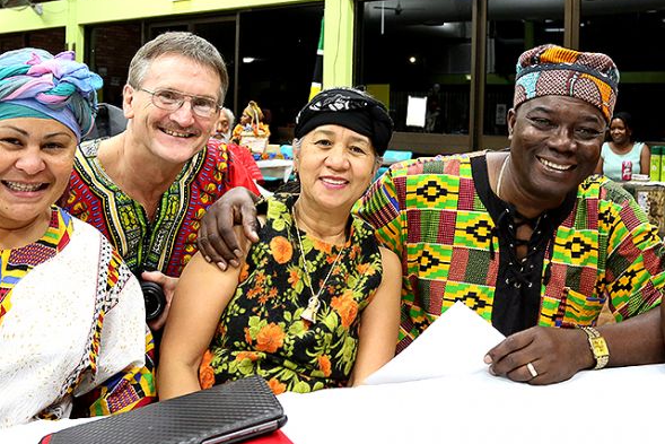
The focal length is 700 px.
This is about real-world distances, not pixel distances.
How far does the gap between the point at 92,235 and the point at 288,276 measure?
440mm

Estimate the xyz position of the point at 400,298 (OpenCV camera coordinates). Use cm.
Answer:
(18, 20, 181)

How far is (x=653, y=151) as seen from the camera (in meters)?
5.74

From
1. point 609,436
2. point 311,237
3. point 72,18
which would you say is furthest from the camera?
point 72,18

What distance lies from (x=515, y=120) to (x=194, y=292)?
930mm

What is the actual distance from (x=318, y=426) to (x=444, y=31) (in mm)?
7292

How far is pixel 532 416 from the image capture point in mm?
1236

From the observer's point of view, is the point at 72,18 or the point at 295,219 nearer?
the point at 295,219

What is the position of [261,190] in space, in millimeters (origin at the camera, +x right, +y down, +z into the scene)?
(-248, -112, 2505)

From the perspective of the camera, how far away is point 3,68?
4.72 ft

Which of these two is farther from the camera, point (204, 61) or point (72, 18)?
point (72, 18)

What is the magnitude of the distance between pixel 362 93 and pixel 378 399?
2.58ft

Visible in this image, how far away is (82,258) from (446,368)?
0.79 meters

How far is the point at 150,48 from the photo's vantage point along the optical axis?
2.01 m

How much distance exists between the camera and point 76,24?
10.7 meters

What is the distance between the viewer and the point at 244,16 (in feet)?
28.9

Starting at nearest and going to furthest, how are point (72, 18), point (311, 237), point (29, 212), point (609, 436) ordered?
1. point (609, 436)
2. point (29, 212)
3. point (311, 237)
4. point (72, 18)

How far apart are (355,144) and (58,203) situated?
83 cm

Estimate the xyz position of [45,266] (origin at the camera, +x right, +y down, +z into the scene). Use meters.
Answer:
(-0.57, 0.09, 1.46)

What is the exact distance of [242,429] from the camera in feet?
3.28

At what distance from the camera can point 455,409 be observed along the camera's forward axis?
1.27m

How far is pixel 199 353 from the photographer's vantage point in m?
1.64

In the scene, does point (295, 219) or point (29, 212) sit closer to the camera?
point (29, 212)
